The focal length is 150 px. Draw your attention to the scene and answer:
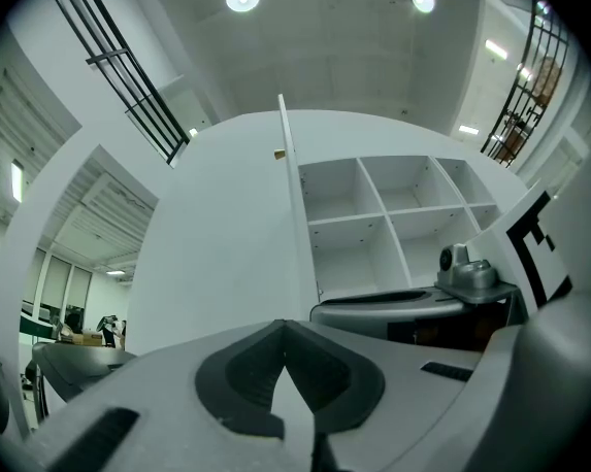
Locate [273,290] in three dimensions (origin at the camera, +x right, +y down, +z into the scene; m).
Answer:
(-0.094, 0.240, 0.659)

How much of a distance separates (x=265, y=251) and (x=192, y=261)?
1.514 feet

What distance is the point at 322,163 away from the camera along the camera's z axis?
651mm

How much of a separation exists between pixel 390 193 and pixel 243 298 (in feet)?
3.160

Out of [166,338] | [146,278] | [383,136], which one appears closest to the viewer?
[166,338]

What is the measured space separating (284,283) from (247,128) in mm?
1728

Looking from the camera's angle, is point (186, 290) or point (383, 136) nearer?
point (186, 290)

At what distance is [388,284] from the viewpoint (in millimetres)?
501

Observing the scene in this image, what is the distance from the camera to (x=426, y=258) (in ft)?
2.053

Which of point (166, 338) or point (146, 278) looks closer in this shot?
point (166, 338)

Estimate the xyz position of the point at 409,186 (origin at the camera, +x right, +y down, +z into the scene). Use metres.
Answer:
(0.672, -0.298, 0.796)

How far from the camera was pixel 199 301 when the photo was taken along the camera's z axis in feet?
2.216

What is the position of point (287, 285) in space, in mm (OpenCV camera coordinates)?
(-35, 220, 661)

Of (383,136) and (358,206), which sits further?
(383,136)

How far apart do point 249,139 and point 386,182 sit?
4.171 feet

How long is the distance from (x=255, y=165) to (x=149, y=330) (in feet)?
4.429

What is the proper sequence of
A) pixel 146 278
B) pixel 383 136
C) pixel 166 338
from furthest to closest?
pixel 383 136
pixel 146 278
pixel 166 338

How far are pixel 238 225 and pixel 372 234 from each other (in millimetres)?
687

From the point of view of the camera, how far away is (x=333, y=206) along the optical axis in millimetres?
810

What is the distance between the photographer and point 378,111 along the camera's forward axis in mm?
3319

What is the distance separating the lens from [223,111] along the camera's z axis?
2696mm

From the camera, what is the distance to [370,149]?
1.021m

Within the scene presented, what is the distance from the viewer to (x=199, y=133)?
1.815 metres
